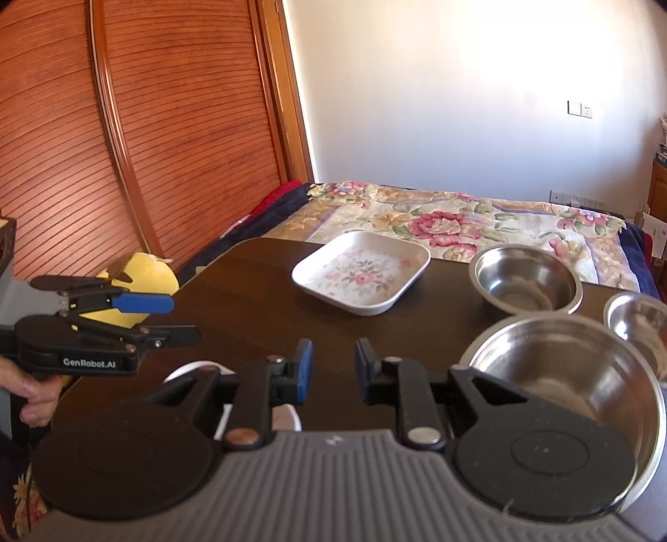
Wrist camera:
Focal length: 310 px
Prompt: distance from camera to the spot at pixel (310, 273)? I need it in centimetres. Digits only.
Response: 41.7

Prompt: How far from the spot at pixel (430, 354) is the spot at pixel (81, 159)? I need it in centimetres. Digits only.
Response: 95.1

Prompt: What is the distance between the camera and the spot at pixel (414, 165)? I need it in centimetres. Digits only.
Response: 201.1

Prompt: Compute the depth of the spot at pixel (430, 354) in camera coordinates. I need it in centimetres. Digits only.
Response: 28.0

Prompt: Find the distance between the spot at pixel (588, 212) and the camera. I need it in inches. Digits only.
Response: 37.7

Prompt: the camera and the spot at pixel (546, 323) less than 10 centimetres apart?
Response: Nope

